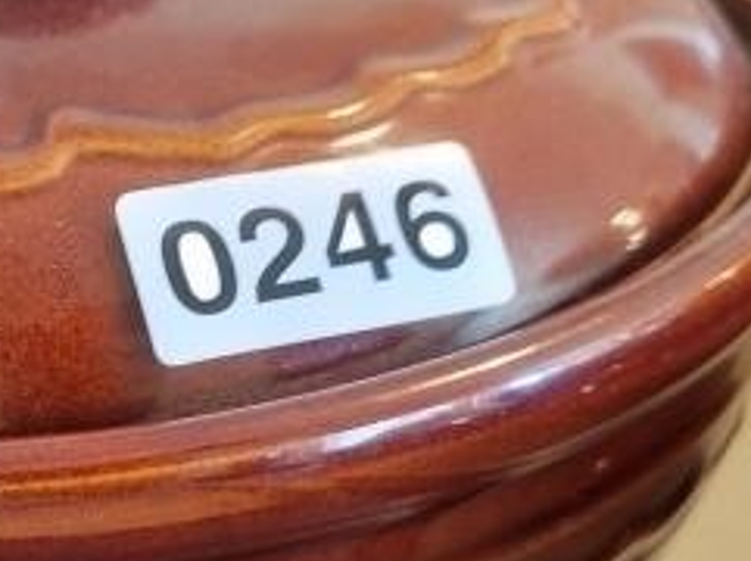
longest extent of the white auction label (mm): 52
estimated depth of the brown stoneware casserole dish (mm): 433
